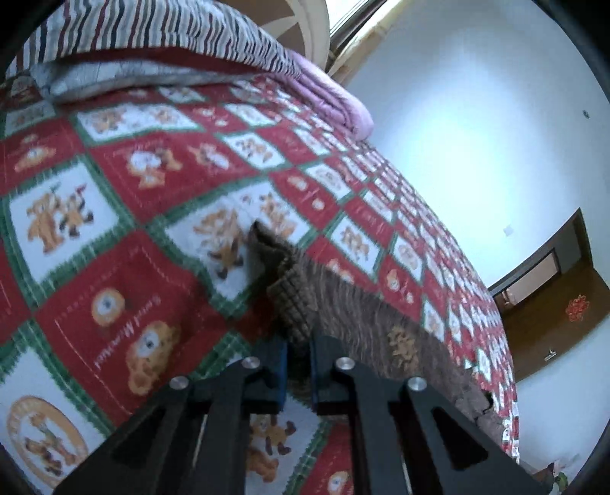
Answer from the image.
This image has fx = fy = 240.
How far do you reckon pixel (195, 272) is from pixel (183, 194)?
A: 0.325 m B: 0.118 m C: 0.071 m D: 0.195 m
C
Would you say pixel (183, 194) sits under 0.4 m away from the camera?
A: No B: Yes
B
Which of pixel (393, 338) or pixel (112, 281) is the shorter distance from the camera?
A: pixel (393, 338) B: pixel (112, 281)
B
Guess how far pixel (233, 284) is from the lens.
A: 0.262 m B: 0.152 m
B
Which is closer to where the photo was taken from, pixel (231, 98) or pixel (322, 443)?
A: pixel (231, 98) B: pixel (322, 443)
B
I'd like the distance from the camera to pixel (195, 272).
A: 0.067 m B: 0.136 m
B
